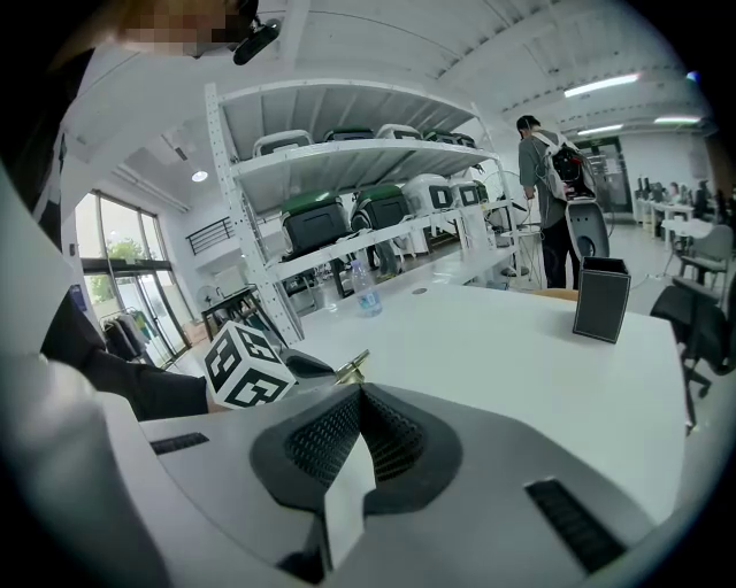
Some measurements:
1. Work out how much farther the surface at (326,219) lies from the camera than the surface at (358,286) does. Tell me briefly.
Roughly 163 millimeters farther from the camera.
2. how far the surface at (358,286) from the surface at (389,194)
Tell me briefly.
Approximately 612 millimeters.
3. Not the pixel distance, the real one: how far is the surface at (276,225) from the surface at (301,379)? Tell me briefly.
5196 millimeters or so.
4. I want to know how far the surface at (301,379) is from the camera. Tell me briefly.
About 233 millimeters from the camera.
5. How far does the surface at (395,329) lie from the point of view of this shot? Tell me briefly.
460 millimeters, roughly.
